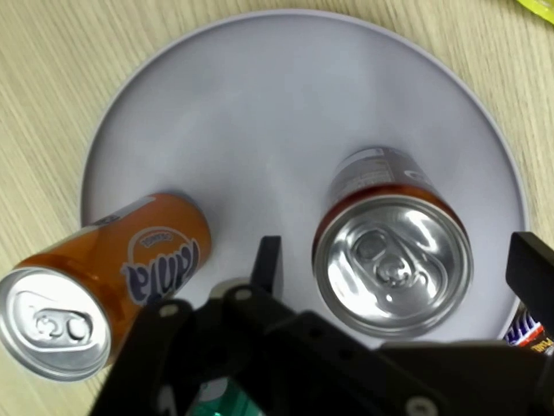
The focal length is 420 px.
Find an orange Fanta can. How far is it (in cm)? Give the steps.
Pixel: (133, 255)
Edge pixels: (17, 360), (180, 196)
Apparent size = sqrt((180 - 17)**2 + (360 - 196)**2) = 231 px
Physical size ~ 11.1 cm
Distance from the camera = focal length * physical size / apparent size = 420 * 11.1 / 231 = 20.2 cm
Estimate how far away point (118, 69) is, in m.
0.24
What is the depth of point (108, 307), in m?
0.17
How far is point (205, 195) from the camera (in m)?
0.26
